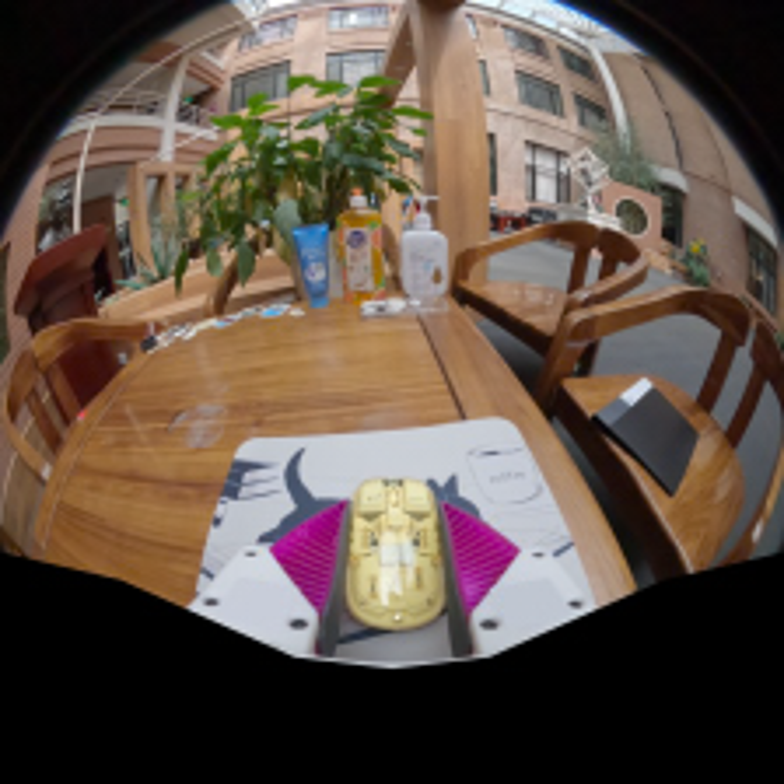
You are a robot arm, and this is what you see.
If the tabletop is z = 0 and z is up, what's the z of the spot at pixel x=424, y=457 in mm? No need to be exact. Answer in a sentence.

The spot at pixel x=424, y=457 is 0 mm above the tabletop.

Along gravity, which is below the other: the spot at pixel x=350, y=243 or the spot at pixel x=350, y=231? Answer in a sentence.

The one that's lower is the spot at pixel x=350, y=243.

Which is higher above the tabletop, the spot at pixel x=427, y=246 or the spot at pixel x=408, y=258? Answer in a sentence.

Of the spot at pixel x=427, y=246 and the spot at pixel x=408, y=258, the spot at pixel x=427, y=246 is higher.

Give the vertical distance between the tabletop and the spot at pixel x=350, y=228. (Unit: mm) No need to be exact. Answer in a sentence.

Measured up from the tabletop, the spot at pixel x=350, y=228 is at 146 mm.

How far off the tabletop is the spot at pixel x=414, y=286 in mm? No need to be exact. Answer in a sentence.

The spot at pixel x=414, y=286 is 27 mm above the tabletop.

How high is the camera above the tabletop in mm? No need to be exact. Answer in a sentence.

The lens's height over the tabletop is 188 mm.

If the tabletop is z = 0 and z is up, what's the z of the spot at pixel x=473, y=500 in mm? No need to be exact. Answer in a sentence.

Relative to the tabletop, the height of the spot at pixel x=473, y=500 is 0 mm.

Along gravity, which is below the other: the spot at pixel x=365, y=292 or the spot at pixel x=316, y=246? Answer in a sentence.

Of the spot at pixel x=365, y=292 and the spot at pixel x=316, y=246, the spot at pixel x=365, y=292 is lower.

